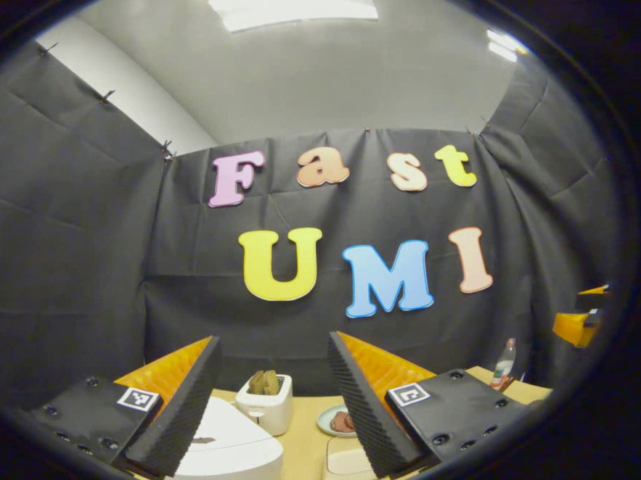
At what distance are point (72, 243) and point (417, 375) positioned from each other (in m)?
1.050

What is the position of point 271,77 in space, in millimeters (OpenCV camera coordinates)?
(-388, -1928, 1829)

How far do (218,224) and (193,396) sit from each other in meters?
1.021

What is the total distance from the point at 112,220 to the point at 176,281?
461mm

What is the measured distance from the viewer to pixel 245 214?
1001mm

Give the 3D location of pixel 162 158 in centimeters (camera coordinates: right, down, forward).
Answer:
(-97.1, -60.0, 112.8)

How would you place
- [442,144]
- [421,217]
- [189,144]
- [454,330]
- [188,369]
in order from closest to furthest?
[188,369]
[454,330]
[421,217]
[442,144]
[189,144]

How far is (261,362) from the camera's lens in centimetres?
77.5

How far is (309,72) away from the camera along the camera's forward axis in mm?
1802

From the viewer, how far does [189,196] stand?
42.18 inches

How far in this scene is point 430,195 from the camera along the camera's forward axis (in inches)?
38.52

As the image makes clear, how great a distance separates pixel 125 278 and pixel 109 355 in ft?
1.458

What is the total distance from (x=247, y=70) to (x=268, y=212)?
79.20 inches

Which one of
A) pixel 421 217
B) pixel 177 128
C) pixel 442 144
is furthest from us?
pixel 177 128

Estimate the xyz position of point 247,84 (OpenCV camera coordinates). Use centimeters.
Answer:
(-66.4, -191.2, 187.4)

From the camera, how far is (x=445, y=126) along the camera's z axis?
2349 millimetres

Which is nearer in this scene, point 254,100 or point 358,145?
point 358,145

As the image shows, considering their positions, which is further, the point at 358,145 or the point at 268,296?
the point at 358,145

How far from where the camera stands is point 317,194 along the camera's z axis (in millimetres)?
1012

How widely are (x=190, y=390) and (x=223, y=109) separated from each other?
3.000 m

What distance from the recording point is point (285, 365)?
77.3cm

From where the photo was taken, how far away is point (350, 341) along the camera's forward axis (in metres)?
0.141

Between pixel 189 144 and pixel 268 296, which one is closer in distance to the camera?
pixel 268 296
